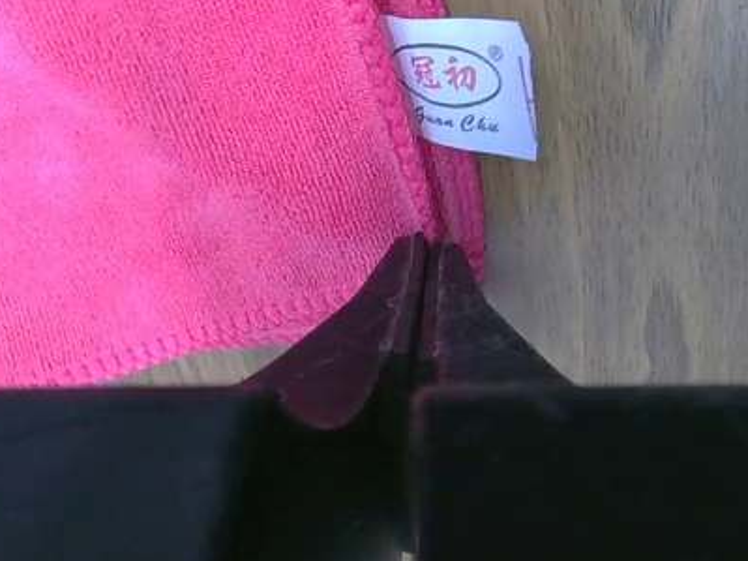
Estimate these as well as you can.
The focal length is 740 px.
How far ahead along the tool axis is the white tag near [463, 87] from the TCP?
0.014 m.
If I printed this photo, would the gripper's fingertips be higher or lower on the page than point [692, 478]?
Higher.
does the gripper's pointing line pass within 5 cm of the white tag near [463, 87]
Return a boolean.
True
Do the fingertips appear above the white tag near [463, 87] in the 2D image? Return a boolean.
False.
